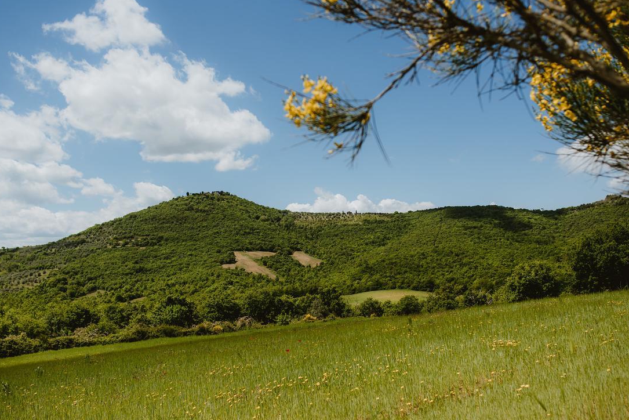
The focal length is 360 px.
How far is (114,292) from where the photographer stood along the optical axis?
66524 millimetres

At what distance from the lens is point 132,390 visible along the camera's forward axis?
11006 millimetres

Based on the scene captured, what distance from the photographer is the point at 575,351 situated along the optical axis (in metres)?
8.38

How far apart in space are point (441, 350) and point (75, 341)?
36422 millimetres

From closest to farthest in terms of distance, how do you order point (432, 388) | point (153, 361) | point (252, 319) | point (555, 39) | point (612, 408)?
point (555, 39)
point (612, 408)
point (432, 388)
point (153, 361)
point (252, 319)

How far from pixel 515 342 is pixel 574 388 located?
4568mm

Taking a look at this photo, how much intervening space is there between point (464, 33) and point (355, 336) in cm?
1744

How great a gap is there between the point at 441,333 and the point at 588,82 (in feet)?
41.1

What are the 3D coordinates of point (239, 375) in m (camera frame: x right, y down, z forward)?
(-2.44, 5.35, 11.35)

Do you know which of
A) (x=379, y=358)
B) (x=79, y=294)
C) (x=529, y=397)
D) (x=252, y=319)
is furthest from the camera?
(x=79, y=294)

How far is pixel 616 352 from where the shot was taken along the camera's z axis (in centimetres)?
777

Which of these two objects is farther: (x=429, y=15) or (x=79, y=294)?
(x=79, y=294)

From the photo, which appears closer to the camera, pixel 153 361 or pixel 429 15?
pixel 429 15

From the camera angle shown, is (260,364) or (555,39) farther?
(260,364)

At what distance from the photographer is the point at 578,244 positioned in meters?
34.2

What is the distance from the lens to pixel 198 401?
28.7 feet

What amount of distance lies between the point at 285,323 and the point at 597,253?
3224cm

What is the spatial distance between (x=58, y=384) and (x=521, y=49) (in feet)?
56.8

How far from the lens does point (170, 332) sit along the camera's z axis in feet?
121

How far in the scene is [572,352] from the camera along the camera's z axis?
27.3 feet

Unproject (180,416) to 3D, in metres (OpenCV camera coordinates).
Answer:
(-2.97, 4.56, 7.74)

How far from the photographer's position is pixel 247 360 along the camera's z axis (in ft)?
47.7

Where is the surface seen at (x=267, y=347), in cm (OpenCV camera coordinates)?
(-250, 725, 1863)
